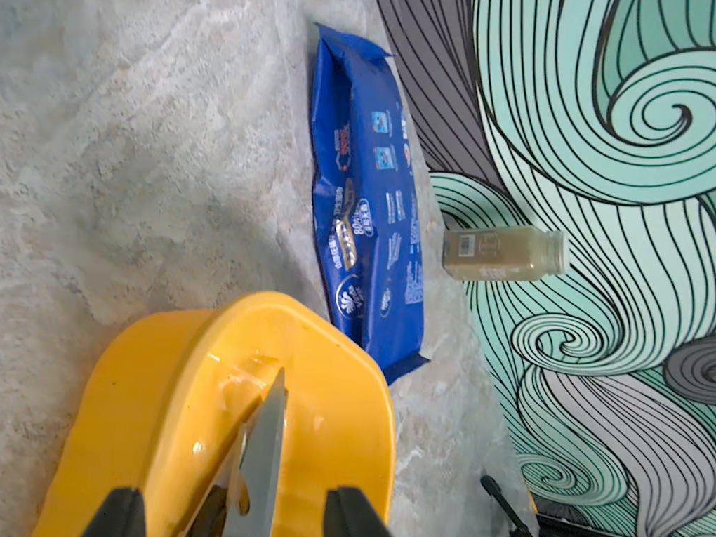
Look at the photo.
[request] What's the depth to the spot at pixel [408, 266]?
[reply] about 375 millimeters
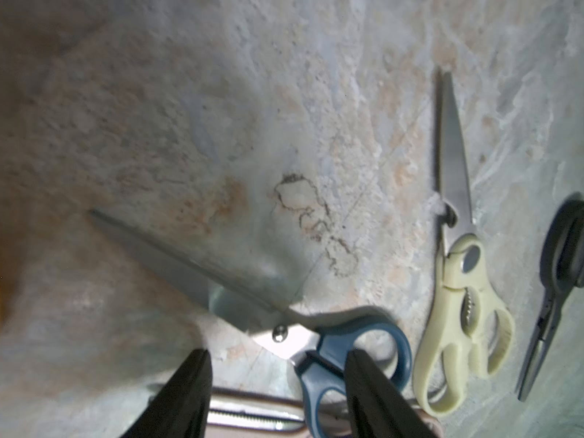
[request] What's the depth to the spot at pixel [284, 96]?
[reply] about 88 millimeters
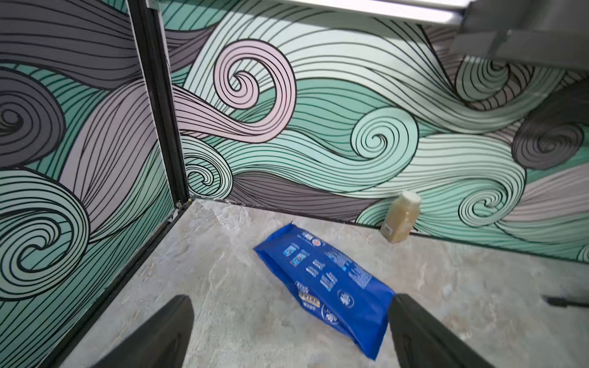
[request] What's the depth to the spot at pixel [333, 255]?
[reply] about 364 millimeters
